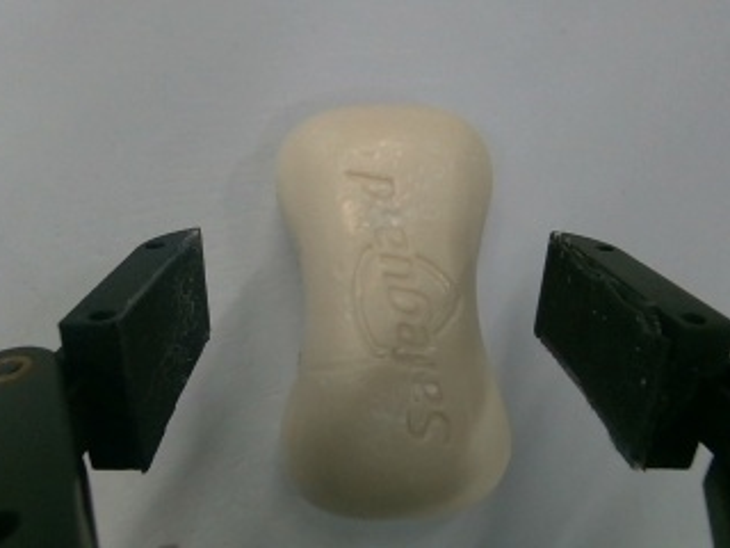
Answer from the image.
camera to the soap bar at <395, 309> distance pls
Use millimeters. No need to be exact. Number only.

103

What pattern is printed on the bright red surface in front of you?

The surface isn't red; it is plain and pale greyish-white, with no printed pattern in view.

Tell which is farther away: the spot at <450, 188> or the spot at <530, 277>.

spot at <530, 277>

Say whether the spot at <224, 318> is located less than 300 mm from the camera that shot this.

yes

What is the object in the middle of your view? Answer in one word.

Soap

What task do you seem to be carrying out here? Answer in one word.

Grasping

